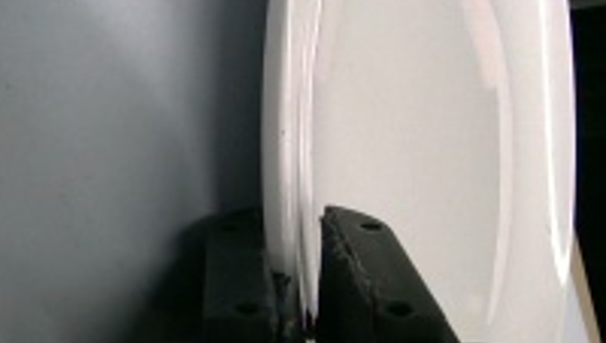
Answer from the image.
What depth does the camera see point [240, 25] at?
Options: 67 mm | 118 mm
118 mm
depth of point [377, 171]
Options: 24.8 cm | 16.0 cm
16.0 cm
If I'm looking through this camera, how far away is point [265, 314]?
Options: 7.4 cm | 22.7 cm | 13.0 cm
7.4 cm
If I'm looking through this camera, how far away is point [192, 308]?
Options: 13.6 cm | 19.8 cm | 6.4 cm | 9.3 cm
9.3 cm
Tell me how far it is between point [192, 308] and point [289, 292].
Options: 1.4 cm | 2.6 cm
1.4 cm
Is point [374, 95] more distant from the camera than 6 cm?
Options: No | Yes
Yes
